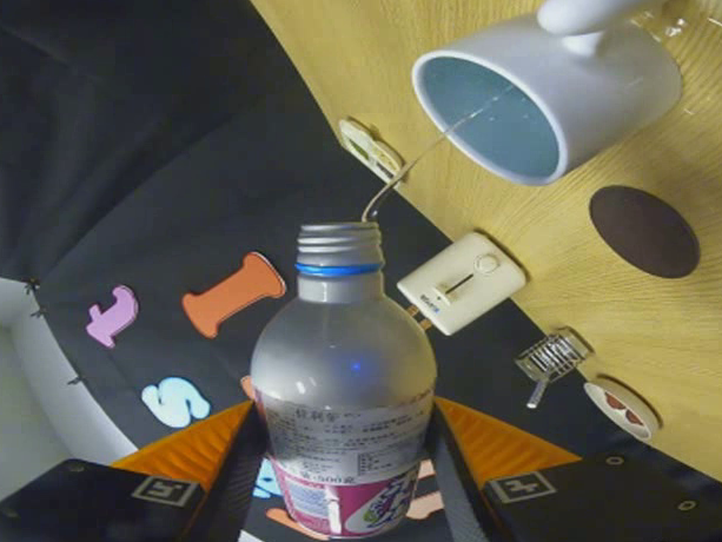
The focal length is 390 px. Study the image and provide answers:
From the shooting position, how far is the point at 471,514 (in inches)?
2.75

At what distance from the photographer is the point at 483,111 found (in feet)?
0.428

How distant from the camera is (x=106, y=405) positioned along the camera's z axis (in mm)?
840

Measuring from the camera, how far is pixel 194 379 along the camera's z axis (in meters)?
0.821

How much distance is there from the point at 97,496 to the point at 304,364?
7.1cm

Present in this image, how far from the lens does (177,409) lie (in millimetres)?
824

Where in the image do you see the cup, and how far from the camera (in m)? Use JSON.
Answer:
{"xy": [548, 96], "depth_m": 0.082}

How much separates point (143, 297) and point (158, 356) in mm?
169

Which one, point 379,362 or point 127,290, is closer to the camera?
point 379,362

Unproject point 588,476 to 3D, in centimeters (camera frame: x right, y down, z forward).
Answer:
(5.6, 5.6, 6.8)

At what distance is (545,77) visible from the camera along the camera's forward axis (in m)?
0.080

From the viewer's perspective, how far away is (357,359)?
0.342 ft

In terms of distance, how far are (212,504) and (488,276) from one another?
424 mm

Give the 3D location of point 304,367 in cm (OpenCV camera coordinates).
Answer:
(-1.6, 3.1, 10.4)

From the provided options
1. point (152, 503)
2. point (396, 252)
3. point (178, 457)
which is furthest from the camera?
point (396, 252)

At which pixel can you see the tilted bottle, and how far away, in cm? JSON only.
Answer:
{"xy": [343, 384], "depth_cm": 10.1}

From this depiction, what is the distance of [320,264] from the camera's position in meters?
0.111

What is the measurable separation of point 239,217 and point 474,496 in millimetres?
794

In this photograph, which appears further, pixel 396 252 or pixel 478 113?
pixel 396 252
